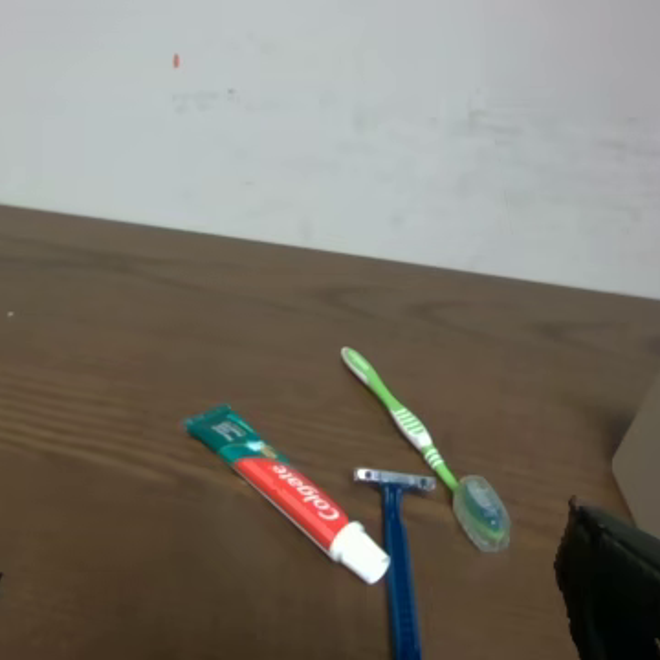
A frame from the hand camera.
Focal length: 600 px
1. Suppose a robot drags the toothpaste tube a little to the left. Relative to the image, is that toward the centre or away from the centre?
away from the centre
2. Does dragging the toothpaste tube leftward take it away from the middle of the image?
yes
